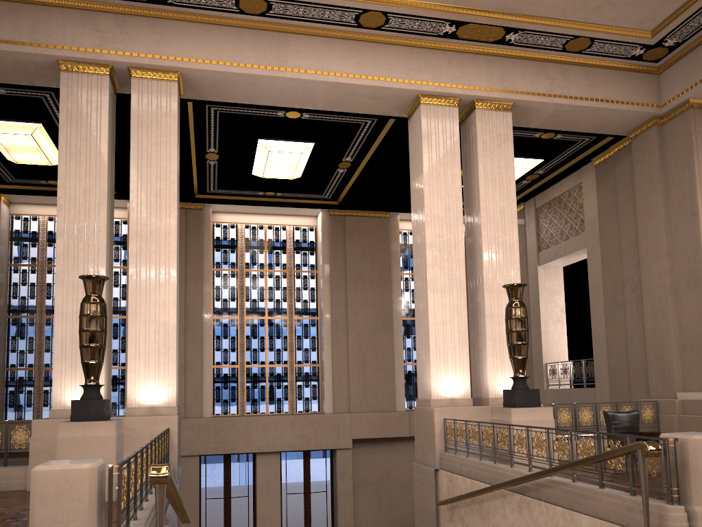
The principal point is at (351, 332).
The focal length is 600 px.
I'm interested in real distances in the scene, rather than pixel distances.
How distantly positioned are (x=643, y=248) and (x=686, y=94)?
283 centimetres

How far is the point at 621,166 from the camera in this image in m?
12.7

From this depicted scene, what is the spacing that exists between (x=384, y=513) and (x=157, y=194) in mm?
10993

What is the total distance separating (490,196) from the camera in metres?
10.6

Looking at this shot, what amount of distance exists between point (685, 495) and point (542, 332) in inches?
444

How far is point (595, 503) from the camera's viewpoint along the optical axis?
572cm

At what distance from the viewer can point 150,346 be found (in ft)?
29.7

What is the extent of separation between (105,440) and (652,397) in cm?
981

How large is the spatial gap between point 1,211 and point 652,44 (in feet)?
48.7

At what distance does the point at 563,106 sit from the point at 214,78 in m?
6.21

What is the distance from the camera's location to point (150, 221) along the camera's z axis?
925 centimetres

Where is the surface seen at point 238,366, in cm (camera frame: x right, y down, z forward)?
(-309, 91, 1655)

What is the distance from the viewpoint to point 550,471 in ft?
19.7

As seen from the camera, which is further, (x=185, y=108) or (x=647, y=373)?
(x=647, y=373)

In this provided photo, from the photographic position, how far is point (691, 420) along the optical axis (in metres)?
10.4

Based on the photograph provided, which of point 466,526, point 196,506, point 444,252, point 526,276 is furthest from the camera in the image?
point 526,276

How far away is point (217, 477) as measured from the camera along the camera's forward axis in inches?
617

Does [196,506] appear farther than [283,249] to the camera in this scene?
No

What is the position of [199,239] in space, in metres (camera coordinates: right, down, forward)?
(-4.04, -2.47, 16.07)

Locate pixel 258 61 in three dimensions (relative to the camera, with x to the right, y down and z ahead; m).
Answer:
(-1.49, -4.37, 9.73)

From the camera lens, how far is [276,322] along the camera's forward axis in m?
16.9

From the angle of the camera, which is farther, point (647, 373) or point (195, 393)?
point (195, 393)

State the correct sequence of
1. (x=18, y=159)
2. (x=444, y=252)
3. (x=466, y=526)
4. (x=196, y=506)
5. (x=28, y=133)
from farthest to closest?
(x=196, y=506) > (x=18, y=159) > (x=28, y=133) > (x=444, y=252) > (x=466, y=526)
